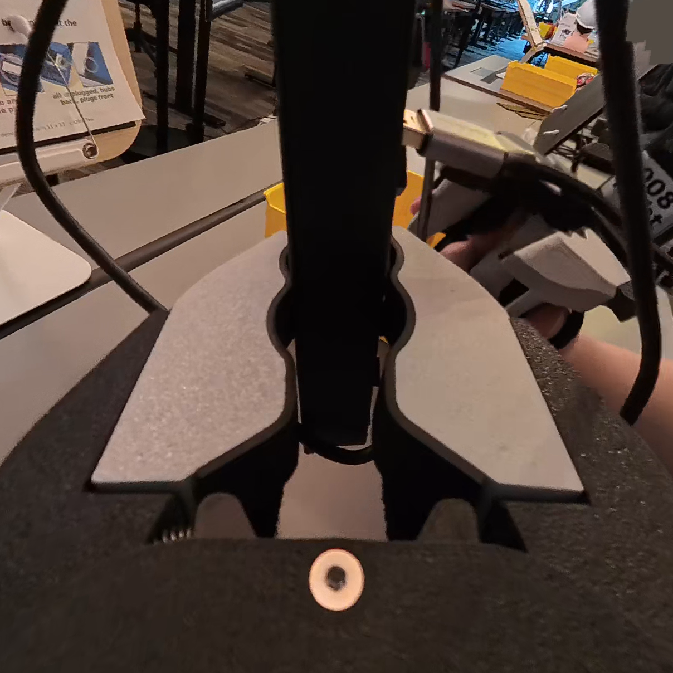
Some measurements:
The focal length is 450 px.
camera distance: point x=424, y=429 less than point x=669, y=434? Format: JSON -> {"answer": true}
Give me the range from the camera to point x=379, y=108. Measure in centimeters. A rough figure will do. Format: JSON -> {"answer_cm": 7}
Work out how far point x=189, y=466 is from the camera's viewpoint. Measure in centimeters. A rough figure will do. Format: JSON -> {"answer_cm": 7}
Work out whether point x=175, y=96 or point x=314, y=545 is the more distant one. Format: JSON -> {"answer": "point x=175, y=96"}
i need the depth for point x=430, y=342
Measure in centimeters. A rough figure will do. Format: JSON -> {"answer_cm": 9}
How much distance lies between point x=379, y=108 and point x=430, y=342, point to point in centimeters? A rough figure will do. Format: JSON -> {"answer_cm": 4}
